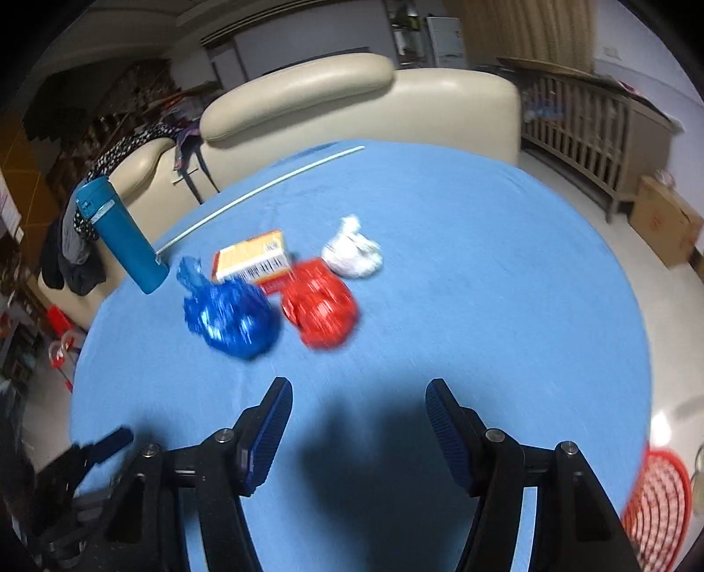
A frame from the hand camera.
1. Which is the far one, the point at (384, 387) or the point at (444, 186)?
The point at (444, 186).
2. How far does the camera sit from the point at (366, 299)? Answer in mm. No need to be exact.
Approx. 245 millimetres.
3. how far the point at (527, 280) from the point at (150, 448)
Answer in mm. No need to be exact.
Approx. 291 millimetres.
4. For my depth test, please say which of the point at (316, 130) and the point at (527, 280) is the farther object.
The point at (316, 130).
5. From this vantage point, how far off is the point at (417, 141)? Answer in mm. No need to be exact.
Approx. 586 millimetres.
